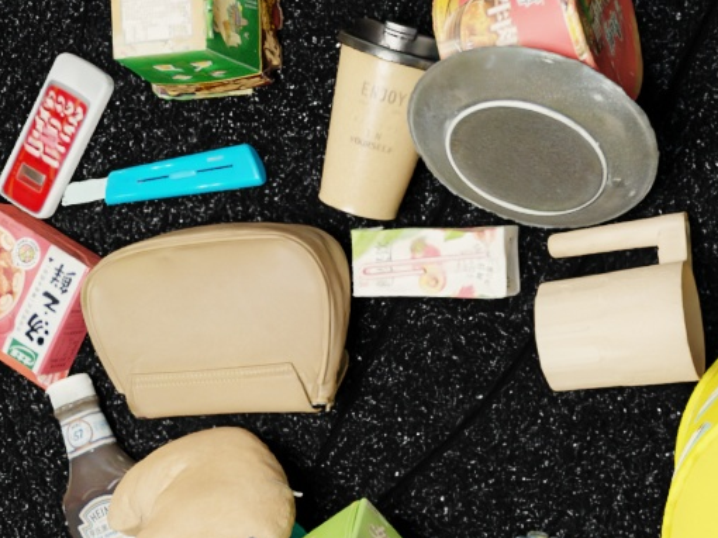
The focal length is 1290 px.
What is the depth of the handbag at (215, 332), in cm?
99.4
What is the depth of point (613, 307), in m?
0.871
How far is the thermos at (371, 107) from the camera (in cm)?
95.7
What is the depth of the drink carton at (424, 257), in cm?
96.5
